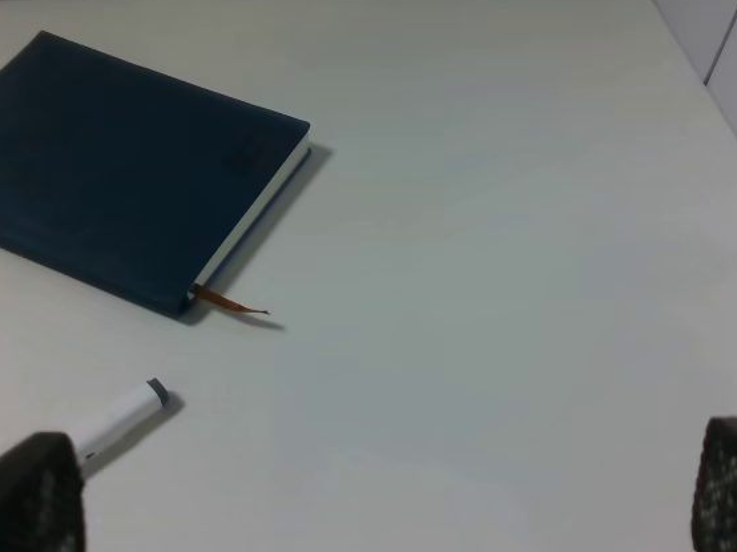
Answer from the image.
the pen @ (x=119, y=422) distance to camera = 39.2 cm
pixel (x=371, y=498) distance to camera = 38.3 cm
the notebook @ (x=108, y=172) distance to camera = 49.1 cm
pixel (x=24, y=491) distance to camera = 10.6 cm
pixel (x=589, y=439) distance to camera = 40.6 cm
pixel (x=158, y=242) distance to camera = 45.8 cm
